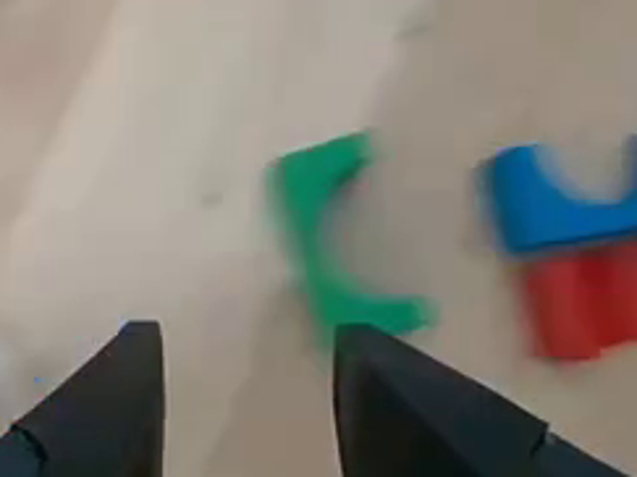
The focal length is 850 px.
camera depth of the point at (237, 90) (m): 0.282
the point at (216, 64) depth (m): 0.282
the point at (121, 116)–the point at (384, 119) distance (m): 0.086
